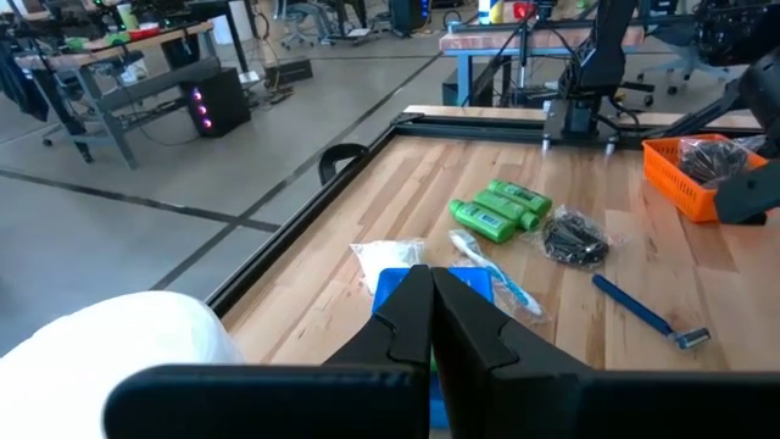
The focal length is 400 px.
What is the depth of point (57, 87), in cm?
316.0
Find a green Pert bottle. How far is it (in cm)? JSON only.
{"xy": [472, 215], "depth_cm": 54.1}
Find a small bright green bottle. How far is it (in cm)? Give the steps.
Location: (513, 211)
Edge pixels: (477, 194), (537, 224)
Size in pixels = sqrt((537 - 477)**2 + (224 - 194)**2) = 67 px
True size ~ 9.6 cm
Depth = focal length * true size / size in pixels = 400 * 9.6 / 67 = 57.3 cm
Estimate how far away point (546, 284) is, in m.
0.455
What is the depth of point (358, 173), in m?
0.741
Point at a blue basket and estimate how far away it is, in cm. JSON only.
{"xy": [472, 272], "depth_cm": 40.4}
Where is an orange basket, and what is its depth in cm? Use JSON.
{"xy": [675, 184], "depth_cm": 53.3}
